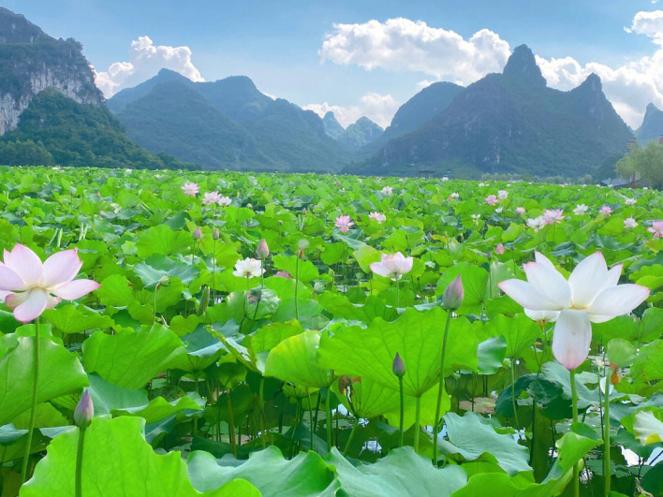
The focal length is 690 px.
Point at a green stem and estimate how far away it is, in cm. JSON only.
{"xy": [34, 407], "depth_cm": 129.7}
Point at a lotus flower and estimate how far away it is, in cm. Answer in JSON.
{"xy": [574, 300], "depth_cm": 128.2}
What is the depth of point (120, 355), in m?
1.71
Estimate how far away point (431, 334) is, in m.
1.49
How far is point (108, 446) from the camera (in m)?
1.03
